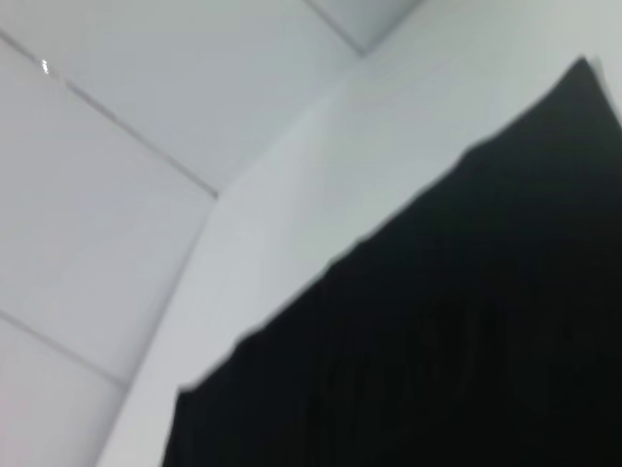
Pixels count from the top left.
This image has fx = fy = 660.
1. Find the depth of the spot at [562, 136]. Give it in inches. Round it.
roughly 17 inches
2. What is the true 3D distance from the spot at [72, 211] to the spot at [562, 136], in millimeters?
roughly 796 millimeters
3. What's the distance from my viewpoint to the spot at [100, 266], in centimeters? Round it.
roughly 102 centimeters
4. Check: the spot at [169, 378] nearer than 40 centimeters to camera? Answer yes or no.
no
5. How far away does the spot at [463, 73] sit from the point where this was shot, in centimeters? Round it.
roughly 64 centimeters
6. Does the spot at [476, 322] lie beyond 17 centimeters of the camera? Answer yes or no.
yes
